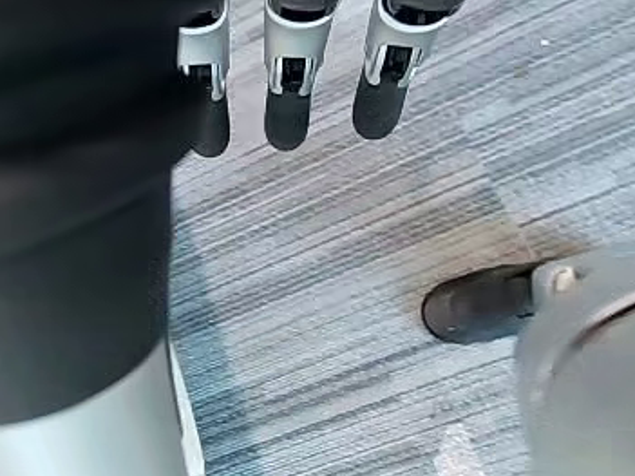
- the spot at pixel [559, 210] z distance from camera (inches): 23
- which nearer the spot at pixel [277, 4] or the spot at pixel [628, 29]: spot at pixel [277, 4]
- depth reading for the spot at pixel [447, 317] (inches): 22
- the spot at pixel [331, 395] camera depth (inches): 23
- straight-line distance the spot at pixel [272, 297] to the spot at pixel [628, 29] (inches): 18
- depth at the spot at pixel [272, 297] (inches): 24
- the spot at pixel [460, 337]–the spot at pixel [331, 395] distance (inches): 6
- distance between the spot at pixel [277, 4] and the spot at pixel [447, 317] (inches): 19
